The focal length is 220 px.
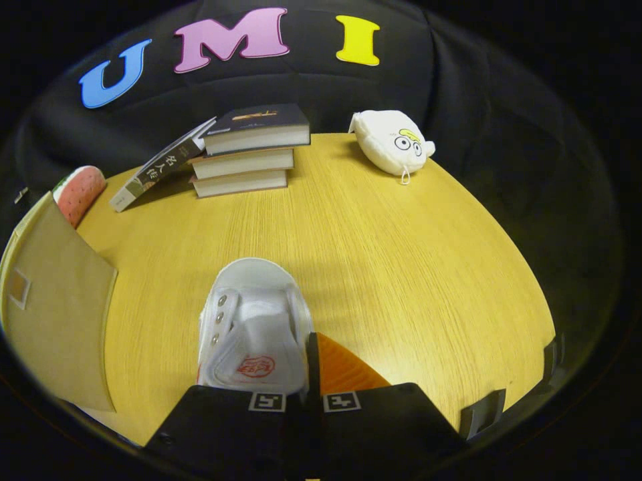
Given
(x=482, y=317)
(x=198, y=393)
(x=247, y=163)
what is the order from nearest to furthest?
(x=198, y=393) → (x=482, y=317) → (x=247, y=163)

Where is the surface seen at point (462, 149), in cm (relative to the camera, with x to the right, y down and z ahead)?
(54.5, -40.1, 63.7)

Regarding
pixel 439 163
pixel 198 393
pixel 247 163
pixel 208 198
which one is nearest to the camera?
pixel 198 393

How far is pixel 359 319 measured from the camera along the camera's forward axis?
0.198 meters

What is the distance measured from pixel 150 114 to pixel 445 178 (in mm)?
852

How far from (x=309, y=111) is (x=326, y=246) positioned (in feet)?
1.957

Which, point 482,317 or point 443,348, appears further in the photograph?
point 482,317

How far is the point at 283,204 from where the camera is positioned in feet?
1.059

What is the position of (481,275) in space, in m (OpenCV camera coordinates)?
(0.217, 0.050, 0.234)

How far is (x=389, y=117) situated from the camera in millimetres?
351

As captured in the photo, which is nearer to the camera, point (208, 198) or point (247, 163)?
point (247, 163)

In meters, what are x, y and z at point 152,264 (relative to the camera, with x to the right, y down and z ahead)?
(-0.231, 0.035, 0.236)

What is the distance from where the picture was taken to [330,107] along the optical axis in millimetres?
604

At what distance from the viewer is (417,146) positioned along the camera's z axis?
0.344 meters

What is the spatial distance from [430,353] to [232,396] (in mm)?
189

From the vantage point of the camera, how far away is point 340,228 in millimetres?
288

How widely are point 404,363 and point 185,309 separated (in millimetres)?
235

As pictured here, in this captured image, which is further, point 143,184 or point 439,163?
point 439,163

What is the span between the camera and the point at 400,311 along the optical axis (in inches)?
8.03

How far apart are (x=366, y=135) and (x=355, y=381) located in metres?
0.413

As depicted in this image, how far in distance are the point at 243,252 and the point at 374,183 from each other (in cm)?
25.9

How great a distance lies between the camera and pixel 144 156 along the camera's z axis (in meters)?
0.511

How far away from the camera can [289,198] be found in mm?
334
